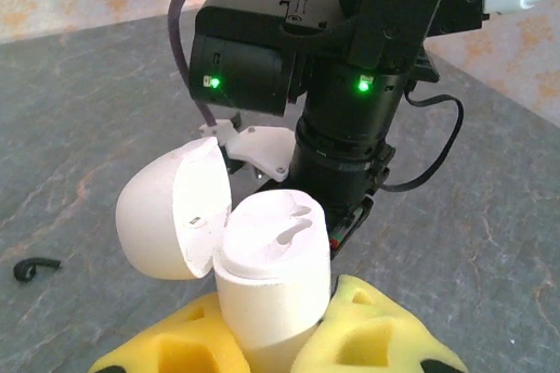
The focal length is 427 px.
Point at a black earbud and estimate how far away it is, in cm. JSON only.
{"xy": [24, 271], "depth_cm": 31.9}
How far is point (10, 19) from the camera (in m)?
0.542
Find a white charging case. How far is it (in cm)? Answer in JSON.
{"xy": [272, 267], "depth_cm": 6.8}
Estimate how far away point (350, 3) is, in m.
0.202
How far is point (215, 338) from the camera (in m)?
0.069
